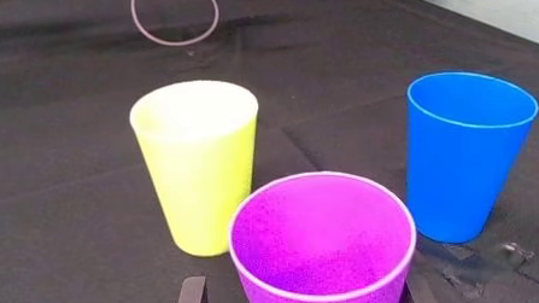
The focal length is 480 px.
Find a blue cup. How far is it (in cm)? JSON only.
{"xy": [468, 153], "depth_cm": 22.6}
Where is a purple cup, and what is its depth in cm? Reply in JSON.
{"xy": [323, 280], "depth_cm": 19.1}
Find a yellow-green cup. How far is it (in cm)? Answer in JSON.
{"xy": [198, 161], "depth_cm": 21.7}
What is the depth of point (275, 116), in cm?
39.7
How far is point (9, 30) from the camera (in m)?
0.602
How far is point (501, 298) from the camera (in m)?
0.235
